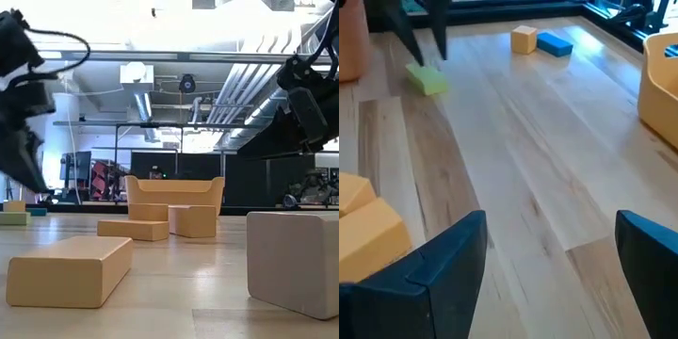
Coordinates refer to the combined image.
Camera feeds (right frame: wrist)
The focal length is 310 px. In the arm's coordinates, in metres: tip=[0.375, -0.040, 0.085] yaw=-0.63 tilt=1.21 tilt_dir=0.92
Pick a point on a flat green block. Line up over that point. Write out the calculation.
Flat green block: at (428, 79)
Where the gripper would land: (539, 332)
Gap right in the image ≈ -0.125 m
Gap up in the image ≈ 0.277 m
Image right, in the arm's axes = (cos(yaw), sin(yaw)) = (cos(-0.63), sin(-0.63)) = (0.808, -0.589)
Image up, in the arm's axes = (-sin(yaw), cos(yaw)) = (0.589, 0.808)
Move = gap right · image right + gap up · image up = -0.125 · (0.808, -0.589) + 0.277 · (0.589, 0.808) = (0.062, 0.297) m
New position = tip + move = (0.375, -0.040) + (0.062, 0.297) = (0.437, 0.257) m
Distance to move = √(0.062² + 0.297²) = 0.303 m
Already lined up (within 0.02 m)? 0.303 ≥ 0.02, so no
